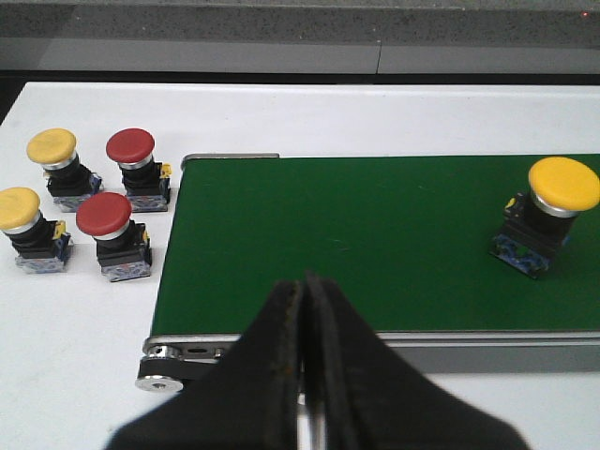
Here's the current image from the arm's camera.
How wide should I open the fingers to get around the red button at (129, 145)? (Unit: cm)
3.7 cm
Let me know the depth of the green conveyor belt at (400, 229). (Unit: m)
0.329 m
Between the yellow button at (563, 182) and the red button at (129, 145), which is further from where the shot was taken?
The red button
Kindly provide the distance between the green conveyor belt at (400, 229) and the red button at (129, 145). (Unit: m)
0.223 m
